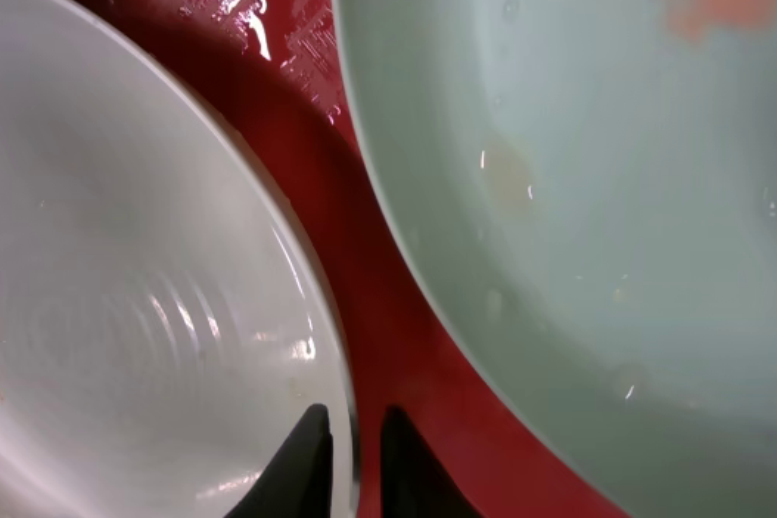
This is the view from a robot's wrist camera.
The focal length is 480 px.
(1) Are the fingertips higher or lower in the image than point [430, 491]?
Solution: higher
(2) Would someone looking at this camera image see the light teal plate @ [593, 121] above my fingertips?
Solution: yes
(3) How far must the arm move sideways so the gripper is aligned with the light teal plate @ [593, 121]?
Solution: right 3.8 centimetres
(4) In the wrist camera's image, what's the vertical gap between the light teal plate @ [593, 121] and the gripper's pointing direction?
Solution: up 5.8 centimetres
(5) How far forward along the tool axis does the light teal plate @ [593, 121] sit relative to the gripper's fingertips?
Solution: approx. 0.5 centimetres
